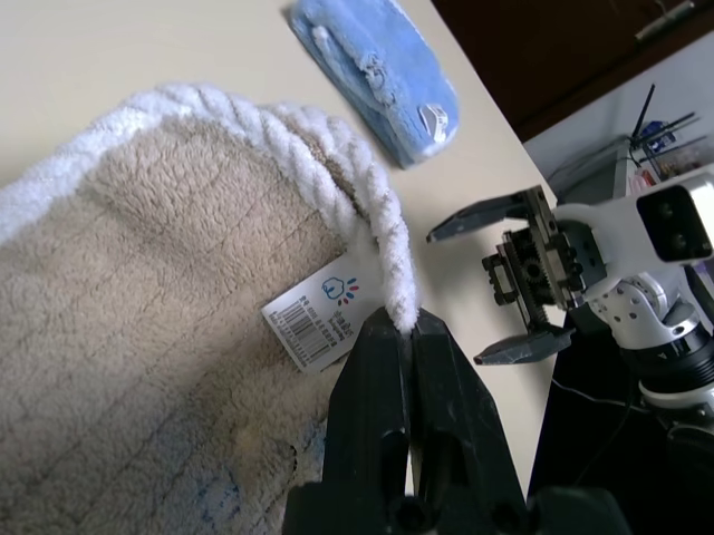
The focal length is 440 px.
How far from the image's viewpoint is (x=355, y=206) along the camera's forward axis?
18.3 cm

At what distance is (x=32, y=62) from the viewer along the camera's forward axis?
211 millimetres

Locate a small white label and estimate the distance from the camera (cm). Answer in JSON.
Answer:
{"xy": [322, 317], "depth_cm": 17.9}

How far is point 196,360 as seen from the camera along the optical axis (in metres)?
0.174

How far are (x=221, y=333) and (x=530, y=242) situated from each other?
0.209 m

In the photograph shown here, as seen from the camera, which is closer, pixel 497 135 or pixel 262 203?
pixel 262 203

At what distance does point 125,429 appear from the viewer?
156 millimetres

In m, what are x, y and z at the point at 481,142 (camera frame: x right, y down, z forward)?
(0.159, -0.164, 0.558)

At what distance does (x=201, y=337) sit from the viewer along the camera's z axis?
0.176m

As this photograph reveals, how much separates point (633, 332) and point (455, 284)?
145 millimetres

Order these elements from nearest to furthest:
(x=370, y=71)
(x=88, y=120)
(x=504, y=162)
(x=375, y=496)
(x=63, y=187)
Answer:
(x=375, y=496)
(x=63, y=187)
(x=88, y=120)
(x=370, y=71)
(x=504, y=162)

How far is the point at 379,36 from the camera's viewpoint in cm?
37.7

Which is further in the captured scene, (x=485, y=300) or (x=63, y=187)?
(x=485, y=300)

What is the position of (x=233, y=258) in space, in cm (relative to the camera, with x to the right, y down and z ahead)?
(-5.0, -0.5, 17.9)

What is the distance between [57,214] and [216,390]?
0.288 ft

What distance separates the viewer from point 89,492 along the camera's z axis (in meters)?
0.146

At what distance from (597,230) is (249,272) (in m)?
0.222

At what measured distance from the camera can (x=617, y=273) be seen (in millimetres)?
277
